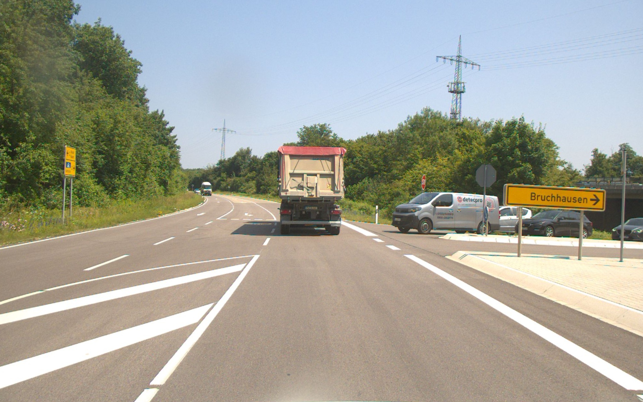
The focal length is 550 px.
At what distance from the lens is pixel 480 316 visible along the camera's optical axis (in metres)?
7.23

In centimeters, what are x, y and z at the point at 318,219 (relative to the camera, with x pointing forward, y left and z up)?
(2463, 12, -77)

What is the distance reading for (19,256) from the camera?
1420 cm

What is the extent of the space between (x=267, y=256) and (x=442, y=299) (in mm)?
6651

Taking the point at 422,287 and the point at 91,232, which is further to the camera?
the point at 91,232

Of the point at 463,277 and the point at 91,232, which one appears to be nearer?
the point at 463,277

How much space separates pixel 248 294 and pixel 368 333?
114 inches

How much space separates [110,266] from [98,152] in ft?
107

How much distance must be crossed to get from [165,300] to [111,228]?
60.6ft

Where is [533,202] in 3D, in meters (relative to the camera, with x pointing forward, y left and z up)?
(13.37, -5.11, -0.04)

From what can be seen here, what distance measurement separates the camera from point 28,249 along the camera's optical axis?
51.5ft

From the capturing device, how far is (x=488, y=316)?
23.8ft

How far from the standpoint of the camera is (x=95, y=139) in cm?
4140

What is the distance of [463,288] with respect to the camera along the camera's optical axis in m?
9.47

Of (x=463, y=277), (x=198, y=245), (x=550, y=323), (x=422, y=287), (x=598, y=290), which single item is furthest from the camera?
(x=198, y=245)

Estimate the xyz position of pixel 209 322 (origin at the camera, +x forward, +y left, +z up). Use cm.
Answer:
(677, 136, -140)

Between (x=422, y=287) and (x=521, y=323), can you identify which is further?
(x=422, y=287)

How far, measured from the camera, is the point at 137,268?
38.7 feet

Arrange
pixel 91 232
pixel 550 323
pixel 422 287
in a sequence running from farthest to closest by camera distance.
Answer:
pixel 91 232 → pixel 422 287 → pixel 550 323

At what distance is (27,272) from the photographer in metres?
11.0

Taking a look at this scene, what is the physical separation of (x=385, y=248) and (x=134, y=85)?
53755 mm

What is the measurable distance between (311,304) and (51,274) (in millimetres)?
5937

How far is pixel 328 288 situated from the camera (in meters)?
9.35
